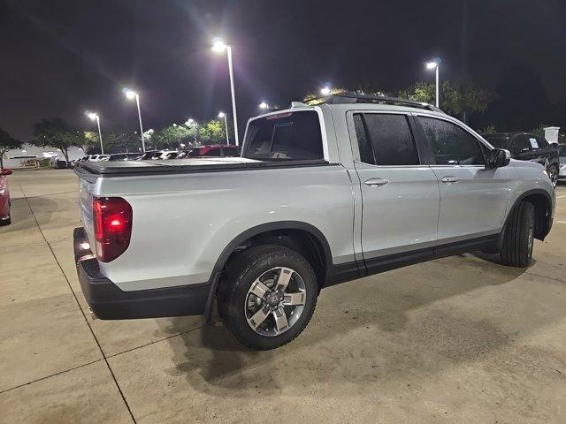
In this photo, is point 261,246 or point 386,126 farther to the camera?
point 386,126

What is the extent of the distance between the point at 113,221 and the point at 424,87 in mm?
31125

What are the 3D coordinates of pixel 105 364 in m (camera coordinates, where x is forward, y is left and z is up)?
(2.92, 1.28, -1.10)

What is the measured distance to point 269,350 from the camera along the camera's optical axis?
3.03m

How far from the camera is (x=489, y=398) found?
2.39 metres

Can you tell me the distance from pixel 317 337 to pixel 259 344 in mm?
512

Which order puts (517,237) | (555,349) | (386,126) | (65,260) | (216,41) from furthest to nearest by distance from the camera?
(216,41), (65,260), (517,237), (386,126), (555,349)

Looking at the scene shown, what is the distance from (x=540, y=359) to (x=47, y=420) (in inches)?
125

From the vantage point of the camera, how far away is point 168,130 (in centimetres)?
6353

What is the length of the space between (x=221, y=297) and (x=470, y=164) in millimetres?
2776

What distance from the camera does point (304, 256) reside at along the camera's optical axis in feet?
10.9

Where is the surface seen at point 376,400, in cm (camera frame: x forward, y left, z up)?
(241, -56, -112)

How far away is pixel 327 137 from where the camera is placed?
10.5 feet

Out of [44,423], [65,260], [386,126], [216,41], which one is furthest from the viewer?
[216,41]

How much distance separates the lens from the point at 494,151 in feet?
13.3

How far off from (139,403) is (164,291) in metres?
0.68

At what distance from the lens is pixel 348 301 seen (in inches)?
153

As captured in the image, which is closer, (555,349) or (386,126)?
(555,349)

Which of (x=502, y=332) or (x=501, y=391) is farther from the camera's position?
(x=502, y=332)

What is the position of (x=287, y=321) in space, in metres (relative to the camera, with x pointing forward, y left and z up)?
(3.05, -0.04, -0.83)

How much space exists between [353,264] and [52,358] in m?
2.39

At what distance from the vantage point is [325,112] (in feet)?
10.7

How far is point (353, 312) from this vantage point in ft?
12.0
